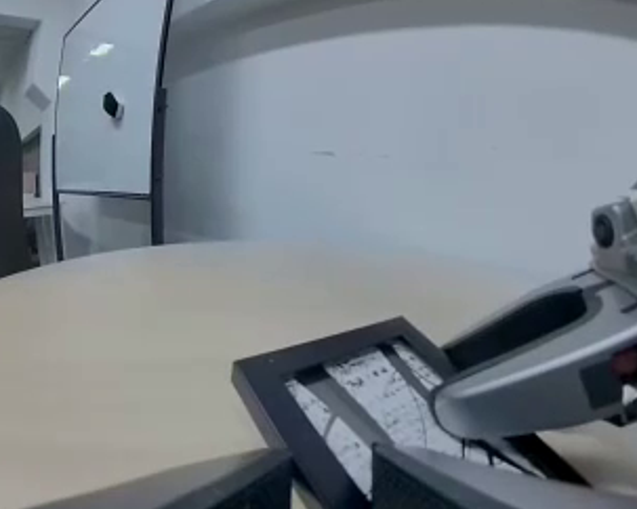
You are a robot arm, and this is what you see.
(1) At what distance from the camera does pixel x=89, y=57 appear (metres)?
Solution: 1.113 m
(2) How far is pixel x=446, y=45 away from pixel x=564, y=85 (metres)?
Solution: 0.285 m
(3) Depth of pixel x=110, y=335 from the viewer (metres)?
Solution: 0.269 m
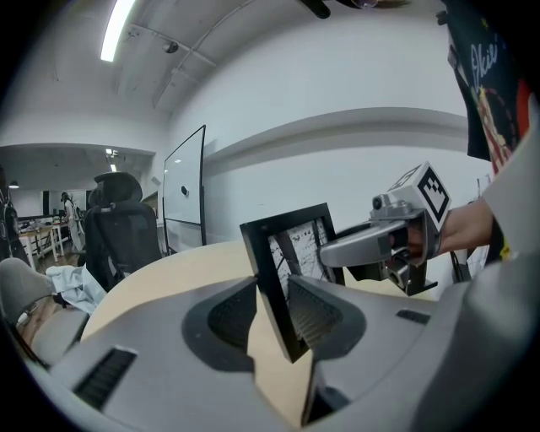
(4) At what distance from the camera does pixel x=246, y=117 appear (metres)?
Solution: 0.828 m
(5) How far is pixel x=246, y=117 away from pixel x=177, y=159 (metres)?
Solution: 0.975 m
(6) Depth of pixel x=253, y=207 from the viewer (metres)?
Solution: 1.041 m
